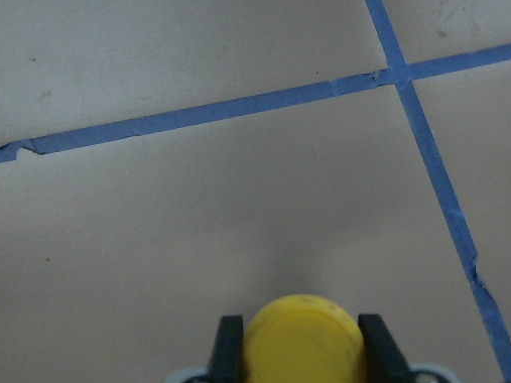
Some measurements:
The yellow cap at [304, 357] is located 0.8 inches from the end effector's fingertips.
